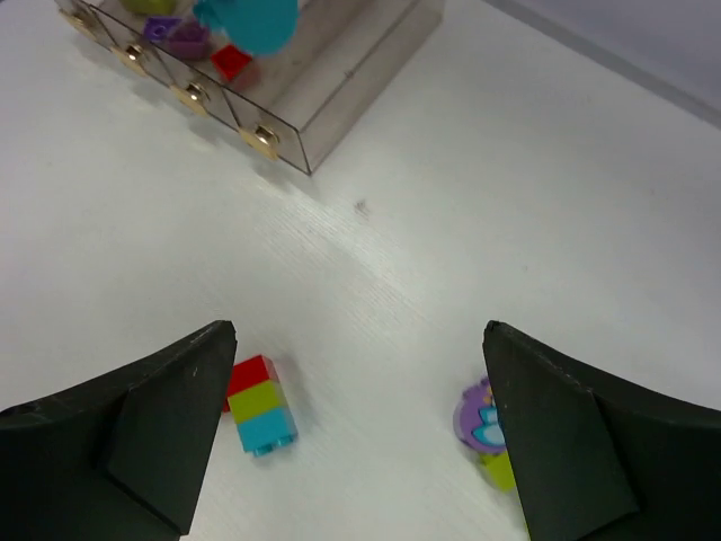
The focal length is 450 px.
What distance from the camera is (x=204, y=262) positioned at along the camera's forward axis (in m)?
0.367

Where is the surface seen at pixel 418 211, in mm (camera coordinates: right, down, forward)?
(52, -48, 371)

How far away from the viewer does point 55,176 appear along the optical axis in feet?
1.330

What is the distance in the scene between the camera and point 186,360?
0.112 meters

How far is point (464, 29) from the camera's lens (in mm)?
435

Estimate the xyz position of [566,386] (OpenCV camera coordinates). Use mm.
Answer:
(42, 24, 88)

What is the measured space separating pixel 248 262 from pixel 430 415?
0.186 meters

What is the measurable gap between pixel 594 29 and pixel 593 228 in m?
0.210

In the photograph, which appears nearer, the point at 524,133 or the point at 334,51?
the point at 524,133

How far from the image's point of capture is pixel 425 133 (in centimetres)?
39.7

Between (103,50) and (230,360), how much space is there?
45.9 centimetres

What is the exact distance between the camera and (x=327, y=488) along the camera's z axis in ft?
1.000

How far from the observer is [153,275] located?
0.366 meters

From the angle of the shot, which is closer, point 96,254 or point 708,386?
point 708,386

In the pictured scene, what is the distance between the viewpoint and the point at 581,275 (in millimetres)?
345

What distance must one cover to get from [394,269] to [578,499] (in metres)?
0.275

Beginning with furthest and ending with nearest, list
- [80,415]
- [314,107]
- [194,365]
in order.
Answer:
1. [314,107]
2. [194,365]
3. [80,415]
